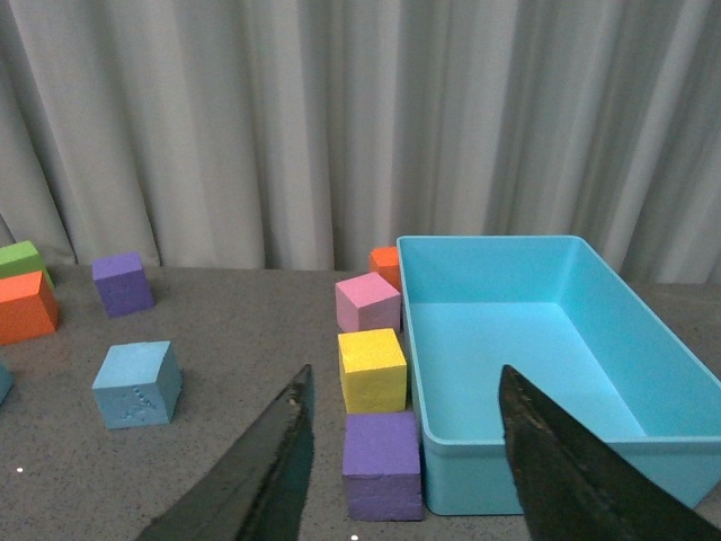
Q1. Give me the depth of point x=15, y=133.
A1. 62.0 cm or so.

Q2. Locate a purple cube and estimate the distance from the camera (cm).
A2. x=383, y=462, 33.7 cm

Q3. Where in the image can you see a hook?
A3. No hook in view, so I can't say.

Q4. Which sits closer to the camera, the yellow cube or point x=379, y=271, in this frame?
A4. The yellow cube, it seems.

